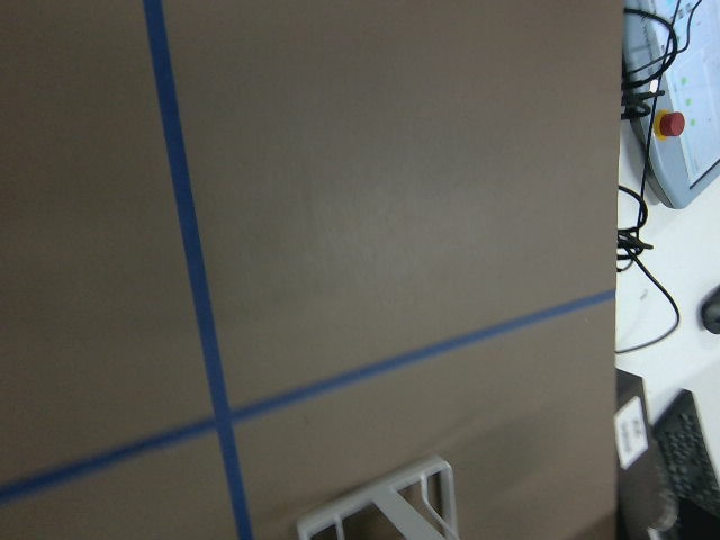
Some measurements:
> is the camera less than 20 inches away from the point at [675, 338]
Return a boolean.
false
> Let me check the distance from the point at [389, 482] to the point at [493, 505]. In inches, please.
5.2
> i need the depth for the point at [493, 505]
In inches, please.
18.9
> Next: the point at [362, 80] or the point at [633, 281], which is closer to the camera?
point at [362, 80]
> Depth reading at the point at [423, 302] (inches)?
15.9
